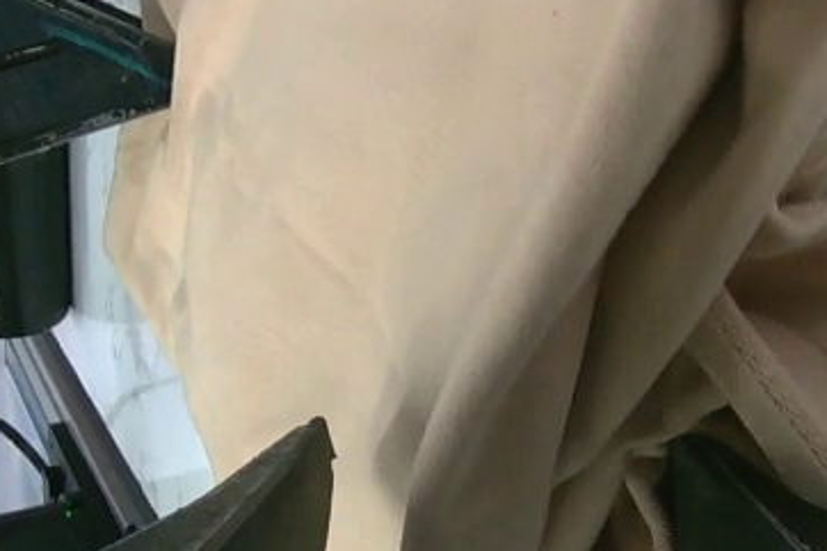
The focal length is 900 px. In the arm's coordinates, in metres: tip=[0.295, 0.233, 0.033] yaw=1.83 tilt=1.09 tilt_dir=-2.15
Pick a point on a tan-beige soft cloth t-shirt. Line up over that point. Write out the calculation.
Tan-beige soft cloth t-shirt: at (474, 195)
Going straight down, the gripper lands at: (617, 420)
Offset right in the picture ≈ -0.004 m
Offset up in the picture ≈ 0.041 m
Picture right, in the arm's axes = (cos(yaw), sin(yaw)) = (cos(1.83), sin(1.83)) = (-0.256, 0.967)
Picture up, in the arm's axes = (-sin(yaw), cos(yaw)) = (-0.967, -0.256)
Move = offset right × picture right + offset up × picture up = -0.004 × (-0.256, 0.967) + 0.041 × (-0.967, -0.256) = (-0.039, -0.014) m
Goal = tip + move = (0.295, 0.233) + (-0.039, -0.014) = (0.256, 0.219) m
Length of the move = √((-0.039)² + (-0.014)²) = 0.041 m
Lined up already (within 0.02 m)? 0.041 ≥ 0.02, so no
